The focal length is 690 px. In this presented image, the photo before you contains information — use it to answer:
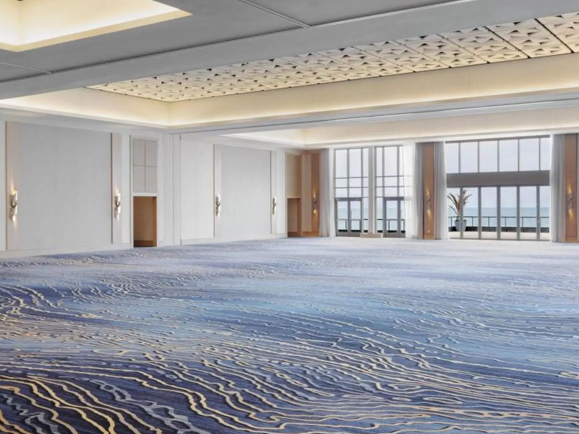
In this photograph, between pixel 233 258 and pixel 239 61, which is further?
pixel 233 258

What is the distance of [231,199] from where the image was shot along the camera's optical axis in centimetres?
2840

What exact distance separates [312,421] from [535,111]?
21769mm

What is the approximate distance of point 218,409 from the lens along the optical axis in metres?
4.57

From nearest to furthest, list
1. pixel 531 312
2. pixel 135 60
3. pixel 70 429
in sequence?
pixel 70 429
pixel 531 312
pixel 135 60

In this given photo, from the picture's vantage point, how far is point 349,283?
1202 cm

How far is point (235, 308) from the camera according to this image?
29.9 ft

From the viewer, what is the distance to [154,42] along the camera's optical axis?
1166cm

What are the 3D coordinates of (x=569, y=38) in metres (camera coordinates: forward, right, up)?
(14.54, 5.96, 3.80)

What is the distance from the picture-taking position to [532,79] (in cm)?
1671

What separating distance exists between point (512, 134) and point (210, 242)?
12.2 metres

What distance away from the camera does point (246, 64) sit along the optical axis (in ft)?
54.8

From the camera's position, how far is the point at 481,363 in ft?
19.2

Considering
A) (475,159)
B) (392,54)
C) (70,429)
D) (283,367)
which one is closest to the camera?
(70,429)

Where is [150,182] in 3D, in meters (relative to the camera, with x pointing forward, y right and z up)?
(24.72, -4.96, 1.25)

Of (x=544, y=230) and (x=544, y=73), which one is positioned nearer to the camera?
(x=544, y=73)

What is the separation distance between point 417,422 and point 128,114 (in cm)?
1909

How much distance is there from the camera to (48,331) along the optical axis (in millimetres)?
7554

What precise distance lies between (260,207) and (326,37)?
19115mm

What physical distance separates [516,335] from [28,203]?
1705 centimetres

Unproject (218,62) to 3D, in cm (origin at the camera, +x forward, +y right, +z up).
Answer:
(1336, -138, 301)

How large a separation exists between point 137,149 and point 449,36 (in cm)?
1325

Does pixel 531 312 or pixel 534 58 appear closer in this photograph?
pixel 531 312
